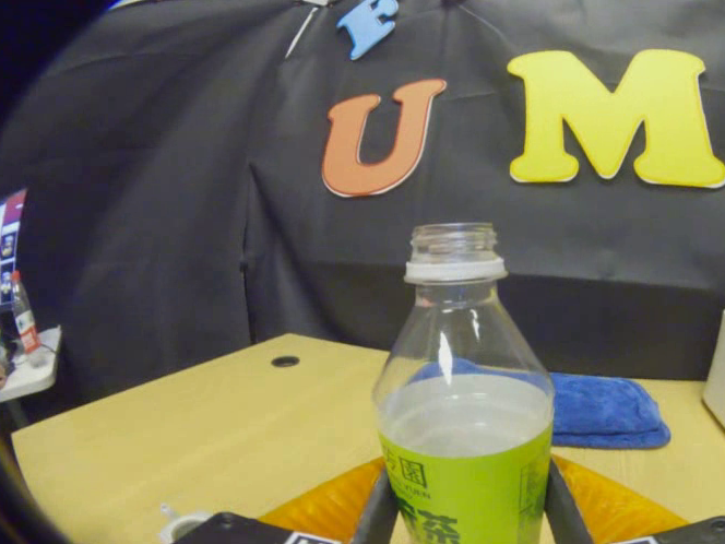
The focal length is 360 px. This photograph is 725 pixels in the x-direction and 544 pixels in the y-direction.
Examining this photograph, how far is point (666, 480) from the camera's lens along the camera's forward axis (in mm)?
179

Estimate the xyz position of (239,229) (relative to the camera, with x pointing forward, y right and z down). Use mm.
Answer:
(1111, -418, -161)

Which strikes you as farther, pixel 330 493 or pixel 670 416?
pixel 670 416

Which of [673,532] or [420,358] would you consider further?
[420,358]

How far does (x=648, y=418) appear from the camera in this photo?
10.38 inches

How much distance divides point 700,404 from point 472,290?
0.502 metres

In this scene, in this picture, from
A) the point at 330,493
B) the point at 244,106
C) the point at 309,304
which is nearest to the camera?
the point at 330,493

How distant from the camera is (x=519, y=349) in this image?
3.90 inches

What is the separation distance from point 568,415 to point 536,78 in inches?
25.73

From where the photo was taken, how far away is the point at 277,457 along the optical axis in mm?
349

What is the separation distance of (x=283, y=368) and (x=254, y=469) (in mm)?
337

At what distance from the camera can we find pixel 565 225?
0.480 metres

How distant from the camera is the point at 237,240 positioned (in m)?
1.105

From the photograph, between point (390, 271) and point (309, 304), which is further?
point (309, 304)

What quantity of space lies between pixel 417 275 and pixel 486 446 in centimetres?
6.1

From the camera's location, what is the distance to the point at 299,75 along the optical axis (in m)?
1.050

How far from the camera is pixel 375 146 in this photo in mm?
781

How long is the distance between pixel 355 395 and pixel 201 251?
2.572 feet

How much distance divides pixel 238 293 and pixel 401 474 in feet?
3.584

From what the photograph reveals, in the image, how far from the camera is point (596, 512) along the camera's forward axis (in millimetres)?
62

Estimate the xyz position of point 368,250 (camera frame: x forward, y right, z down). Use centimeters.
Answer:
(76.9, 1.2, -5.2)

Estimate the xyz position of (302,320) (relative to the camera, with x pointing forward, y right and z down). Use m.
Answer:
(0.964, -0.171, 0.146)

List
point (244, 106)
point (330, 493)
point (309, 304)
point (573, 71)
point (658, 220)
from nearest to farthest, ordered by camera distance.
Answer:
point (330, 493)
point (658, 220)
point (573, 71)
point (309, 304)
point (244, 106)
